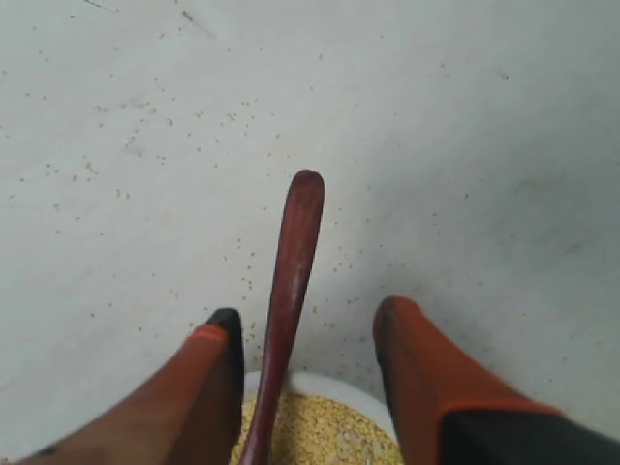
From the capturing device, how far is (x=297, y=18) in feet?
0.889

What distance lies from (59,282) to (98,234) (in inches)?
1.03

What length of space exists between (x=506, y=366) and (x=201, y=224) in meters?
0.162

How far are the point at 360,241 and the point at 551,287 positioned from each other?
101 millimetres

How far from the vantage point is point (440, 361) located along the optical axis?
0.285 ft

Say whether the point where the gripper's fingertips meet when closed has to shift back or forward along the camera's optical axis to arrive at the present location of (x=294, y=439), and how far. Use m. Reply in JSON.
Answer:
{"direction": "forward", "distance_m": 0.053}

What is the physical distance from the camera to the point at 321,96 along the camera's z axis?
259mm

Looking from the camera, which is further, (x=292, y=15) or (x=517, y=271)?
(x=292, y=15)

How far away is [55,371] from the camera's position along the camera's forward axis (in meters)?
0.205

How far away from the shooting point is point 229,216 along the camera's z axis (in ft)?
0.767

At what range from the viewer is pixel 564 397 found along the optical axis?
0.758ft

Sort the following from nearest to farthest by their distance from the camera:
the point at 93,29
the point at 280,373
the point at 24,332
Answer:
the point at 280,373, the point at 24,332, the point at 93,29

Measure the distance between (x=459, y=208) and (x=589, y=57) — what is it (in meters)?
0.135

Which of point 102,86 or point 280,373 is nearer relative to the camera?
point 280,373

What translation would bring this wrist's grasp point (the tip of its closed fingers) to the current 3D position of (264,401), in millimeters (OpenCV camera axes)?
(-16, 30, 40)

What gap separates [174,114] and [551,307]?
0.704ft

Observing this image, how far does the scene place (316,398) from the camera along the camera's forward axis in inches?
6.82

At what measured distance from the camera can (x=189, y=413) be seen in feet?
0.241

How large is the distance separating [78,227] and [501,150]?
0.723ft

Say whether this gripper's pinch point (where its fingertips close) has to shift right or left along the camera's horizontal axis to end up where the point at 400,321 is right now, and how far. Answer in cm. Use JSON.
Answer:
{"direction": "right", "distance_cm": 1.9}

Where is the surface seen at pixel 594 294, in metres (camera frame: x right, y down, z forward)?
(0.147, 0.042, 0.248)

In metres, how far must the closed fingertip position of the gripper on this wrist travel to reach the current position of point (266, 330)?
0.051

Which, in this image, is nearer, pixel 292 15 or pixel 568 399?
pixel 568 399

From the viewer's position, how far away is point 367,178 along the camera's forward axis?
24.9cm

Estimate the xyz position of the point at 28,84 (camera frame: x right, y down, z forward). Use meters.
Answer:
(-0.139, -0.063, 0.239)

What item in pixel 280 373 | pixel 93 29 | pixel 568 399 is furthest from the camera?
pixel 93 29

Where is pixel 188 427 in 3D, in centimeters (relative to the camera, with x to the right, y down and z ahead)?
(-1.8, 3.2, 7.2)
